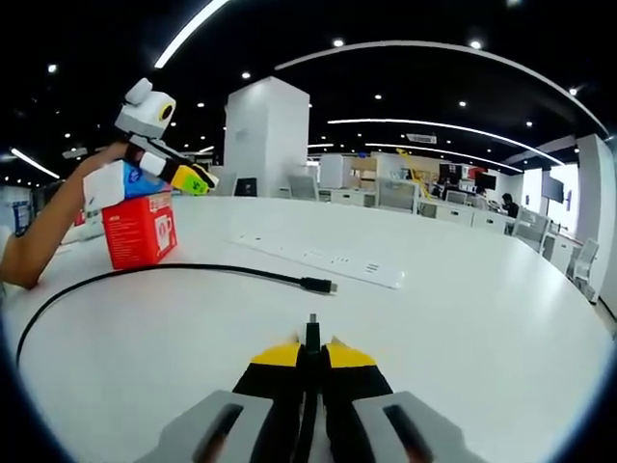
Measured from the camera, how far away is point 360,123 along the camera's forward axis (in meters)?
4.511

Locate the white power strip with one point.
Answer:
[323,260]

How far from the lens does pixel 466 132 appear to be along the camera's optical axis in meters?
3.675

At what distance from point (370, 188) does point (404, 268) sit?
2.456 meters

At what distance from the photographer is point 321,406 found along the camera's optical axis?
7.9cm

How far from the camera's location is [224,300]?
0.559ft

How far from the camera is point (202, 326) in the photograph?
0.133 metres

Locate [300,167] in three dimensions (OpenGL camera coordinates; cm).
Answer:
(-12.8, 94.9, -241.1)

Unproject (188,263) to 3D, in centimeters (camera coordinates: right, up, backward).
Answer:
(-15.6, -2.6, -22.6)

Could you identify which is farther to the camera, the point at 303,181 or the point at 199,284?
the point at 303,181

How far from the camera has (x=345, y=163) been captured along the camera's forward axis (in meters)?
2.204

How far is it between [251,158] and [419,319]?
290.3 cm

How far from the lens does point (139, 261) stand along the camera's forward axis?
206 mm

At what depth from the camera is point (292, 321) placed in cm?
15.1

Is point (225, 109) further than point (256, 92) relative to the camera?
Yes

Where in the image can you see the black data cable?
(147, 268)

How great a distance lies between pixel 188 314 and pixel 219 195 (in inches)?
60.00

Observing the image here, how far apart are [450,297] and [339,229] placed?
28.8 centimetres

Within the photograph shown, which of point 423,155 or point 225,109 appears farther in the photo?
point 423,155
